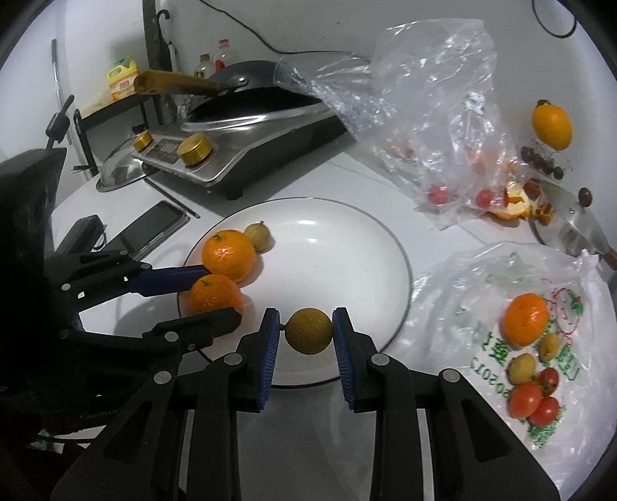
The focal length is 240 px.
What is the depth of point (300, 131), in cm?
29.2
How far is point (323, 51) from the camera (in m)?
0.441
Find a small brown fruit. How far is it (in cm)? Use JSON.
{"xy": [309, 330], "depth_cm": 11.0}
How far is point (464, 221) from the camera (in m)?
0.251
